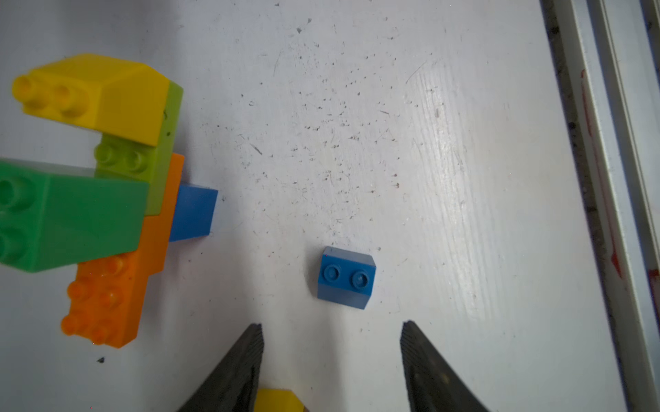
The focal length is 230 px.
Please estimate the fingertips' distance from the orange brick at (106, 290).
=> approx. 4.4 in
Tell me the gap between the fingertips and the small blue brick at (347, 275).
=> approx. 1.6 in
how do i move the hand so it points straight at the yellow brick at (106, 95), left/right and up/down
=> left: 3.3 in, then up: 3.2 in
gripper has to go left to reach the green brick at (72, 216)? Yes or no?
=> yes
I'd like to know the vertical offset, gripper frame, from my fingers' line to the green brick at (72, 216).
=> up: 1.7 in
